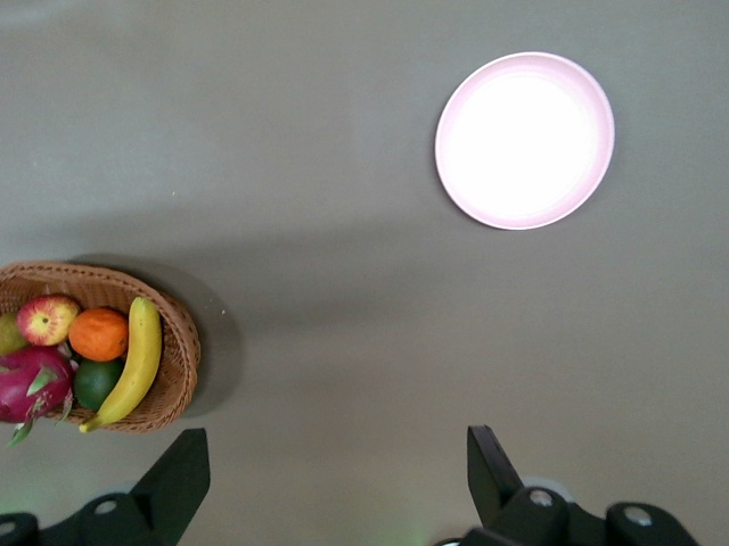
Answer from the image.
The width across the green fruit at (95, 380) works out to 5.7 centimeters.
